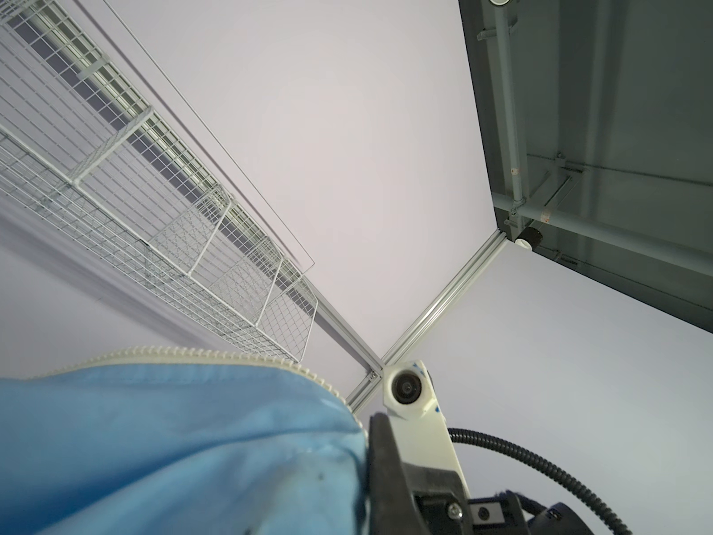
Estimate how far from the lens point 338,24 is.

0.442 m.

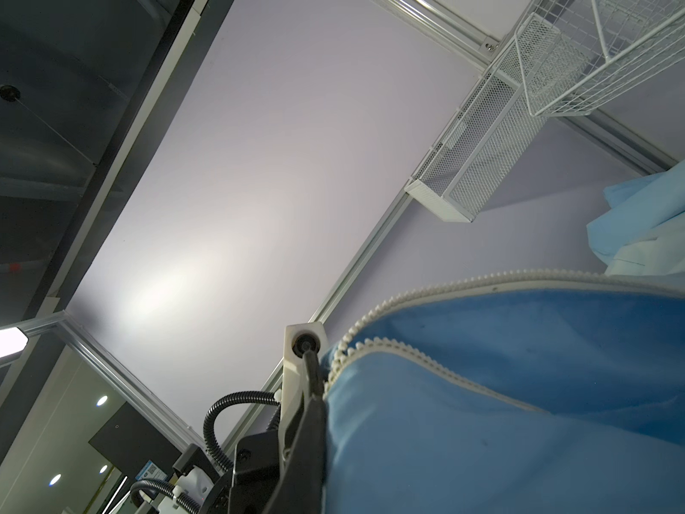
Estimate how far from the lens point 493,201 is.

0.592 m.

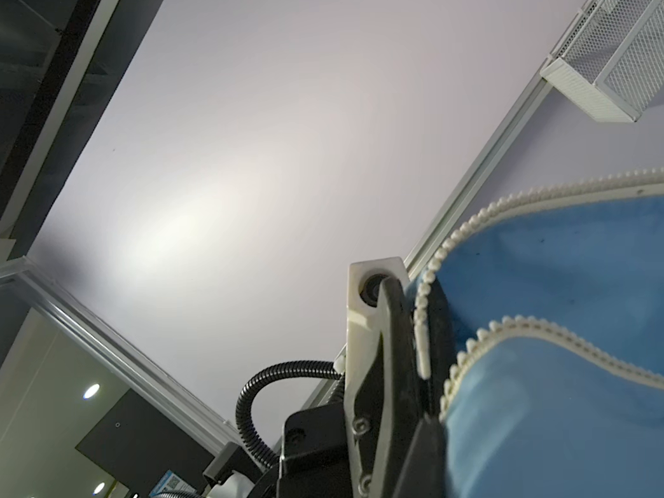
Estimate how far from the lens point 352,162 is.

0.652 m.

